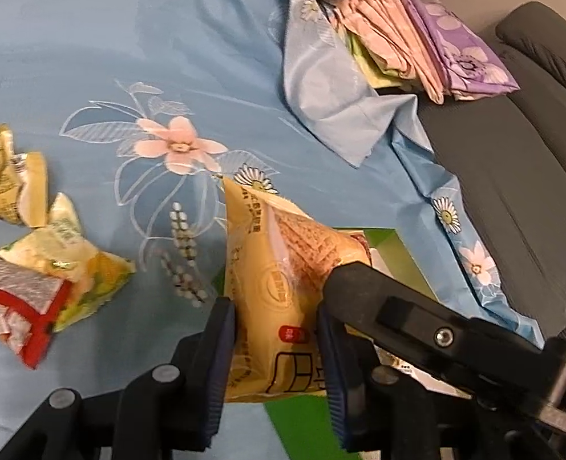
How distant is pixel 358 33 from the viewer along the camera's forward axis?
23.05 inches

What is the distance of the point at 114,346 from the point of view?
20.8 centimetres

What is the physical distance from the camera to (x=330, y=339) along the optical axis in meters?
0.095

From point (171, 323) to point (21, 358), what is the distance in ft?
0.381

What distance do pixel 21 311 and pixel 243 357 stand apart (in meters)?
0.154

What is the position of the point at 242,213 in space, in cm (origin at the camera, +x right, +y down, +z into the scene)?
(-1.5, -0.6, 13.0)

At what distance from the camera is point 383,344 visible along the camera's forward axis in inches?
3.65

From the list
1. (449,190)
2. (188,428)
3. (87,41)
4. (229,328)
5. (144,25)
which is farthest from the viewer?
(449,190)

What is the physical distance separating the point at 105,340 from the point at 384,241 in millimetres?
299

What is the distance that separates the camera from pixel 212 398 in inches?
2.94

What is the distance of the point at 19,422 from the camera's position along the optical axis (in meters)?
0.141

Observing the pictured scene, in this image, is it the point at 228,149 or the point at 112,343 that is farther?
the point at 228,149

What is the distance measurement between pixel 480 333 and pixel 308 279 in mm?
63

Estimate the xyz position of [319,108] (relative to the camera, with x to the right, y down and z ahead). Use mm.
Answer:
(61, -204, 559)

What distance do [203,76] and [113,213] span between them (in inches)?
11.75

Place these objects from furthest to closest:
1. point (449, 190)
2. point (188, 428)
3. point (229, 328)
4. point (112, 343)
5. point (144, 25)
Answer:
point (449, 190)
point (144, 25)
point (112, 343)
point (229, 328)
point (188, 428)

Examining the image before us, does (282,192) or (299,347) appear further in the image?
(282,192)

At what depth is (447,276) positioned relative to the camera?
0.499 metres

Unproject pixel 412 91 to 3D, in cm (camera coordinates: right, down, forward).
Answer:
(27.8, -29.5, 66.8)

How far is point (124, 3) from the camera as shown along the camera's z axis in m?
0.378

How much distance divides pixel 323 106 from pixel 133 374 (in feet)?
1.641

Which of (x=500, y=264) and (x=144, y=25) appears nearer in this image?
(x=144, y=25)

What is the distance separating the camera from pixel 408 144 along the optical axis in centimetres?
64.1
